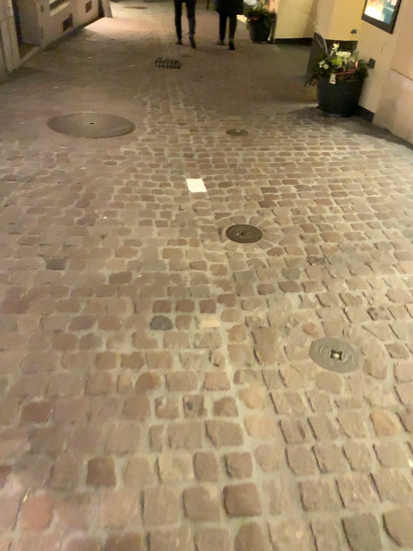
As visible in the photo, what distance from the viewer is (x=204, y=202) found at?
110 inches

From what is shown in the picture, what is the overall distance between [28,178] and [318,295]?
6.45 feet

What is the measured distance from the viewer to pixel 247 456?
4.48ft

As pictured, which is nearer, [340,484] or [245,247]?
[340,484]

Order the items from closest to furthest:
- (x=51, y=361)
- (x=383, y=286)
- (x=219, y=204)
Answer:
(x=51, y=361), (x=383, y=286), (x=219, y=204)

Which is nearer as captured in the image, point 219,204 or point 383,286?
point 383,286

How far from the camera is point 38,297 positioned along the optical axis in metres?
1.93

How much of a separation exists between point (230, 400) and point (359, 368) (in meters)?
0.52

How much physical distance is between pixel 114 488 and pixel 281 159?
9.11 ft

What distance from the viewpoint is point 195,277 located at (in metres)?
2.14

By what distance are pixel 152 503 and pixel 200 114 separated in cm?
390

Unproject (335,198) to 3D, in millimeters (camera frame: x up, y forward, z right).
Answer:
(460, 2926, 836)

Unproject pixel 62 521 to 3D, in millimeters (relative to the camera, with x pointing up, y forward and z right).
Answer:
(-650, 1177, -371)

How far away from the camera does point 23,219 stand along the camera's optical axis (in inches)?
96.8

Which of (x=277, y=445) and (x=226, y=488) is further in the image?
(x=277, y=445)

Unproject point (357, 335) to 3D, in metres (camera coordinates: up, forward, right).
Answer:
(-0.27, 1.85, 0.62)

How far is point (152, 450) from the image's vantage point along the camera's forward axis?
136cm

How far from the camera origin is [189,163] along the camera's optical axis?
3324 mm

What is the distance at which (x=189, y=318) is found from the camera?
189cm

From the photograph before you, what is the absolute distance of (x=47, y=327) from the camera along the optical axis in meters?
1.78

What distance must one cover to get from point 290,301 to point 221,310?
1.04ft

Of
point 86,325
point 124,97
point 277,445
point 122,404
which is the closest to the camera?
point 277,445

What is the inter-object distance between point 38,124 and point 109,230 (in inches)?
74.7
